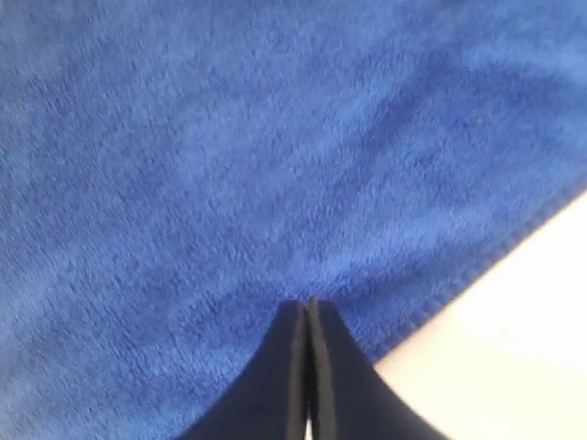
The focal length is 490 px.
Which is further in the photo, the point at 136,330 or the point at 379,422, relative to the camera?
the point at 136,330

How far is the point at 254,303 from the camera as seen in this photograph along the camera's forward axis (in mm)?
124

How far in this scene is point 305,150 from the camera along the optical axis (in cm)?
12.8

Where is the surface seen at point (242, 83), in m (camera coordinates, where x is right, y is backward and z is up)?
(-0.013, -0.130, 0.036)

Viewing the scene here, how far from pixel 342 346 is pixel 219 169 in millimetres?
59

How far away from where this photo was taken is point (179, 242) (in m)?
0.127

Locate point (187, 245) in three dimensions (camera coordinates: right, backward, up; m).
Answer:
(-0.027, -0.126, -0.006)

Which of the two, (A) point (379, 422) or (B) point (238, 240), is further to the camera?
(B) point (238, 240)

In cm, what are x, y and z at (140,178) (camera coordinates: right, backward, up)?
(-3.9, -12.8, 1.1)

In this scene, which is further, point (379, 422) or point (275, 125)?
point (275, 125)

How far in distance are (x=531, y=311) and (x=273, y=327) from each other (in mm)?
72

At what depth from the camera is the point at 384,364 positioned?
0.426ft

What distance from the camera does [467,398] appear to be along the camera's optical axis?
130 millimetres

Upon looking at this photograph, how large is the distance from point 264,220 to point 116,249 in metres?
0.038

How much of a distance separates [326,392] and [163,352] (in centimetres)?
5.8

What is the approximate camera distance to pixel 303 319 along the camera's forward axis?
0.104 meters

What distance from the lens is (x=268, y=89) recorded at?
5.11 inches

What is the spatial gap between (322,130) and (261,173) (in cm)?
1.9

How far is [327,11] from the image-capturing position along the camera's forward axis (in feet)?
0.423

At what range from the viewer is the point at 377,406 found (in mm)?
74
